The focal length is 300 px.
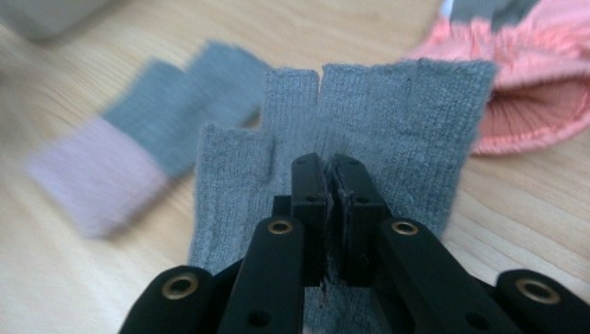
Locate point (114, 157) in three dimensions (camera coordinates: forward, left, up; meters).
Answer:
(0.176, 0.105, 0.006)

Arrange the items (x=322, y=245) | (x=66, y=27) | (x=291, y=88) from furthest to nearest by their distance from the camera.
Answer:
1. (x=66, y=27)
2. (x=291, y=88)
3. (x=322, y=245)

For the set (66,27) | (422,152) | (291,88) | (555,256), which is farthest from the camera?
(66,27)

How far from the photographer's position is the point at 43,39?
0.267m

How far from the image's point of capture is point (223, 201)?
111 mm

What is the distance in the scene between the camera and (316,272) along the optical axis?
0.249 ft

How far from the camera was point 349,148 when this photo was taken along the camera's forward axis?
0.356 feet

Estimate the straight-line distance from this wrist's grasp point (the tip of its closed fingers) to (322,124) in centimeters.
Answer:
2.5

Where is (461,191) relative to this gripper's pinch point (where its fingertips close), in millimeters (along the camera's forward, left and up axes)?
(50, -82, -5)

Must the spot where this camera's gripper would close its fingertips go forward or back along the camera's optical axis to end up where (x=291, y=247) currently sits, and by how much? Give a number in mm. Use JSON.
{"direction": "back", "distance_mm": 48}

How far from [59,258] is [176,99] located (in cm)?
11.7

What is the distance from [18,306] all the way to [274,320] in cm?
18.5

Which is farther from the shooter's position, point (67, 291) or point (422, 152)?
point (67, 291)

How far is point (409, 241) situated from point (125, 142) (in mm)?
176

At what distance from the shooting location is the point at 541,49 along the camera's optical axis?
0.478 feet

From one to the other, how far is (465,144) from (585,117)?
0.286 feet

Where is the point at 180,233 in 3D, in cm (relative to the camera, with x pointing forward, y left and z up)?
(16.8, 6.3, -3.7)

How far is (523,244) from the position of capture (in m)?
0.146

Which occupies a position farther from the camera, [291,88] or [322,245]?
[291,88]

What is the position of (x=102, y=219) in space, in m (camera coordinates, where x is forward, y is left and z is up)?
(0.159, 0.101, -0.027)

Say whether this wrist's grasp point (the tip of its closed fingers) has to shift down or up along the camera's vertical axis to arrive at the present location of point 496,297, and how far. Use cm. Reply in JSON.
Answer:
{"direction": "down", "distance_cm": 1.6}

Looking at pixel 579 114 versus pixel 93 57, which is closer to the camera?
pixel 579 114

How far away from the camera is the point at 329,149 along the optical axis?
0.362 feet

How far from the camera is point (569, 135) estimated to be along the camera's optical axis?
0.138 m

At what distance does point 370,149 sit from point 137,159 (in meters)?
0.136

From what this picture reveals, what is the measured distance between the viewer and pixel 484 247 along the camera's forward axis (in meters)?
0.147

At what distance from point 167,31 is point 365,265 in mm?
271
